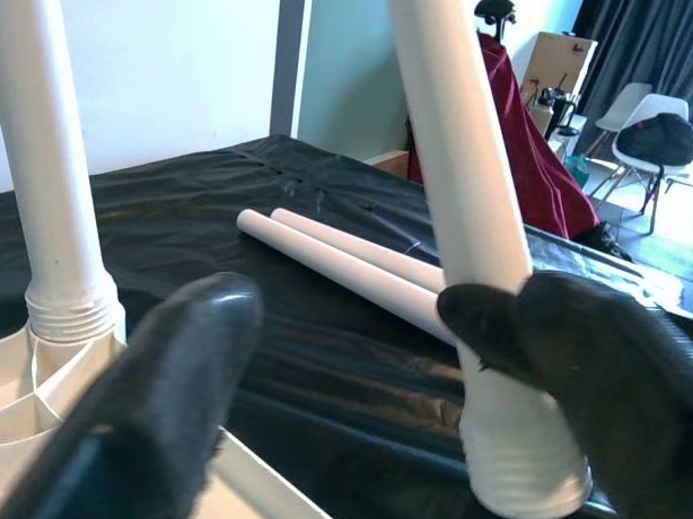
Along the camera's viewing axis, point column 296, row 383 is 31 cm out.
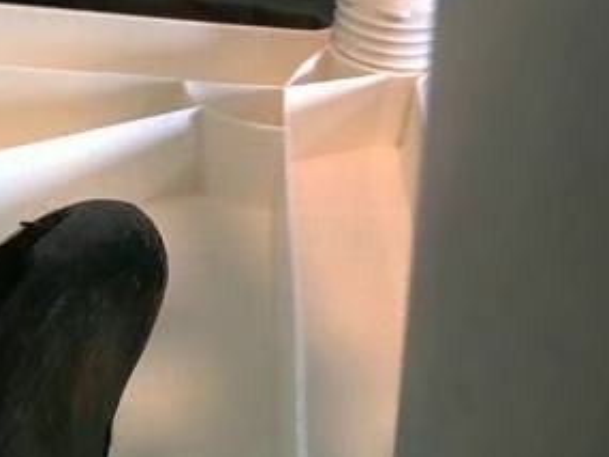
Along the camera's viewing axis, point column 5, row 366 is 7 cm out.
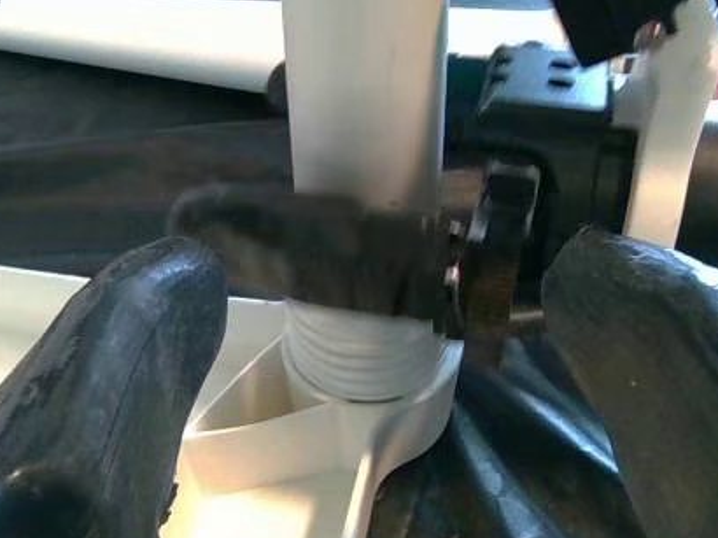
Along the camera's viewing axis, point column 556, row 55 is 17 cm out.
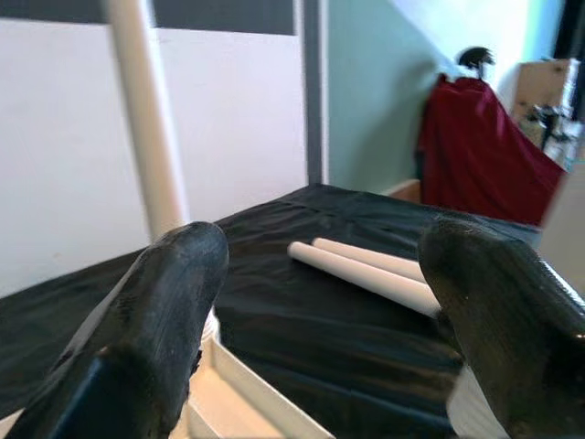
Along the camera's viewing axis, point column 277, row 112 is 83 cm out.
